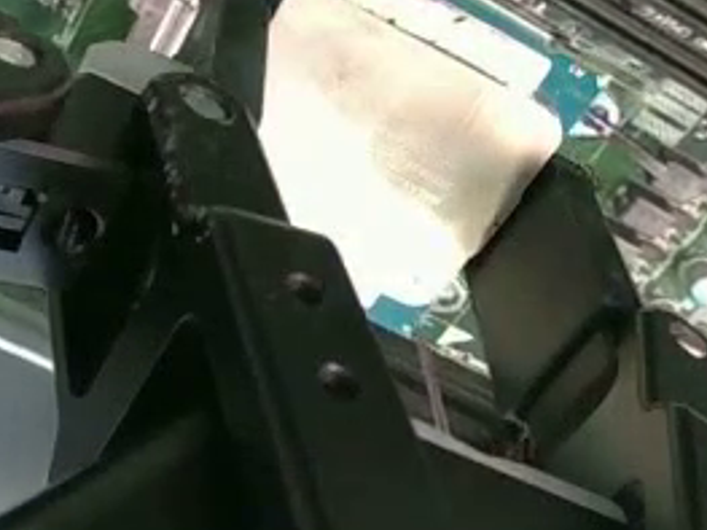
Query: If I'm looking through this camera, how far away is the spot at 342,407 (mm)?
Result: 80 millimetres.
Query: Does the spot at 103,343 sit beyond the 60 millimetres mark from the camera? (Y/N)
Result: Y.
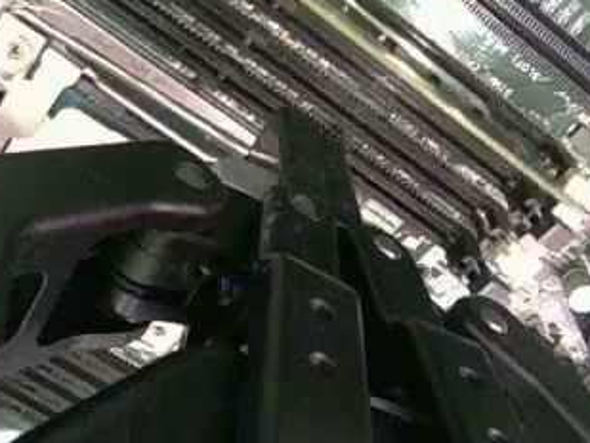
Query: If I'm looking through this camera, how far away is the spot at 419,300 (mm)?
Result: 119 millimetres.
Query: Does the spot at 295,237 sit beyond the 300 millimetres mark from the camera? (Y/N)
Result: N.
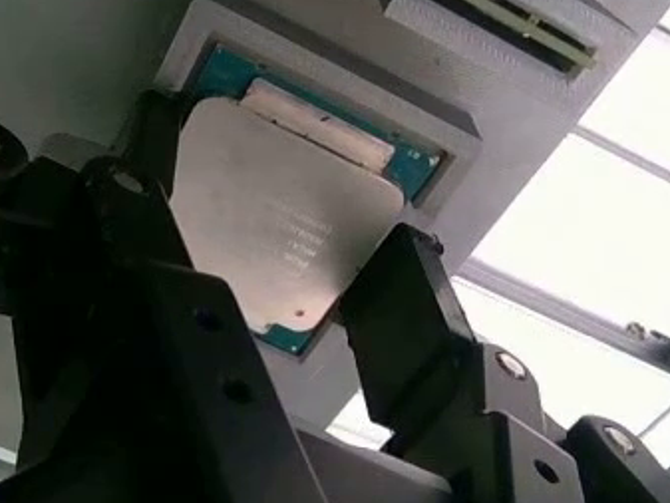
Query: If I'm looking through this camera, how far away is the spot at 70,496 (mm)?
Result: 69 millimetres.
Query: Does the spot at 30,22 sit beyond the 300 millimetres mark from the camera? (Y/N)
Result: N.
